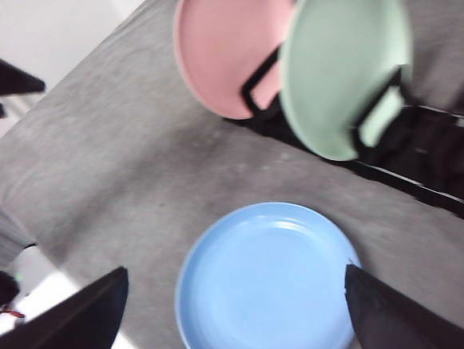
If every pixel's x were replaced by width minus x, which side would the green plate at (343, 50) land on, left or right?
Left

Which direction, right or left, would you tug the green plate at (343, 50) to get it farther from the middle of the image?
Right

